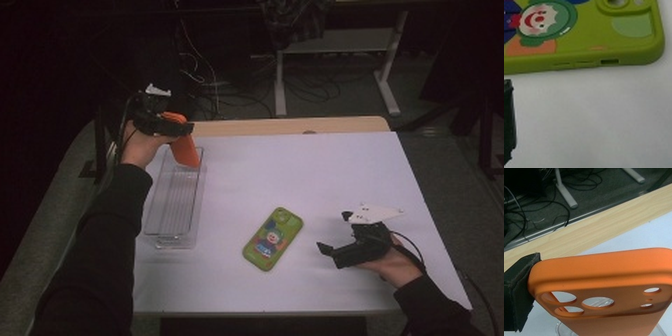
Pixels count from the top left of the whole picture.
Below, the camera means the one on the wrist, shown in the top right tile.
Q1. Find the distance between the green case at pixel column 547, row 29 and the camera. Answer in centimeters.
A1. 19.2

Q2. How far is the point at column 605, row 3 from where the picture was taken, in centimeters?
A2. 19.7

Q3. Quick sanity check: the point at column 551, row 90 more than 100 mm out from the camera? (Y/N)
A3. Y

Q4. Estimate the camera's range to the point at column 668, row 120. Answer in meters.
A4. 0.155

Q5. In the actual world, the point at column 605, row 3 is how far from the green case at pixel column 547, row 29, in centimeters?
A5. 4.2

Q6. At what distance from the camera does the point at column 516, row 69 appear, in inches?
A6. 7.3

